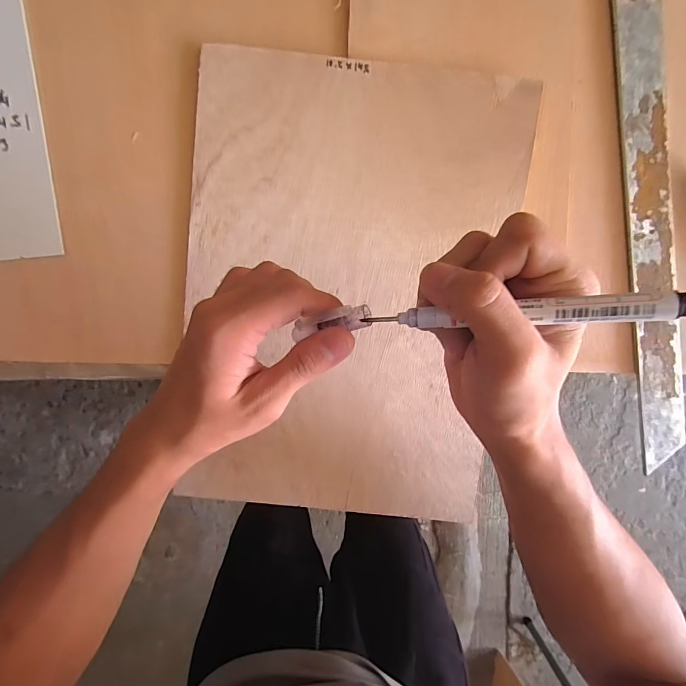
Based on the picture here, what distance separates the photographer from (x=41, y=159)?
0.301 meters

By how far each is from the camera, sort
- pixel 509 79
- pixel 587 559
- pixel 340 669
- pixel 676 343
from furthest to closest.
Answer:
pixel 340 669
pixel 676 343
pixel 509 79
pixel 587 559

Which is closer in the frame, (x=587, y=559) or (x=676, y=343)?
(x=587, y=559)

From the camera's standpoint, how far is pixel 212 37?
0.971ft

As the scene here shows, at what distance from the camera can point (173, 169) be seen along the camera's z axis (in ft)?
0.995

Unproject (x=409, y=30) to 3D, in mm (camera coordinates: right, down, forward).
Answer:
(52, -244, 295)

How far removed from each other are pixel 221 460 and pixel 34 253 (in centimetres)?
22.9

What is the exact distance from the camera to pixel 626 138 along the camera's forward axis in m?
0.308

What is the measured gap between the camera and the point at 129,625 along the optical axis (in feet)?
3.959

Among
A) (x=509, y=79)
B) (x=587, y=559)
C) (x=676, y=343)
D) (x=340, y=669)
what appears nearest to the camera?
(x=587, y=559)

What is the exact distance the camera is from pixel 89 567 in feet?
0.693

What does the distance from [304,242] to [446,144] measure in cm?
13.6

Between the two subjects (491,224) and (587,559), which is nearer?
(587,559)

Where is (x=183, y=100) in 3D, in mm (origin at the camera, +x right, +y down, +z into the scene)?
(-125, -191, 297)

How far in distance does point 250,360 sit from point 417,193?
0.661 feet

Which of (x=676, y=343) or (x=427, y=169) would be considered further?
(x=676, y=343)

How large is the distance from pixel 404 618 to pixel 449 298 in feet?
1.522

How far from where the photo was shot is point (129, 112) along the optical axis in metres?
0.298

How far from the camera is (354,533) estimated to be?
0.614m

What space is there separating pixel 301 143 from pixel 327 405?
215mm

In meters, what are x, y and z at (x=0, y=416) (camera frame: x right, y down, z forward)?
(-1.026, 0.221, 1.132)

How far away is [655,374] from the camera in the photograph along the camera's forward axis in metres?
0.333

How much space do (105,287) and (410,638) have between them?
1.603ft
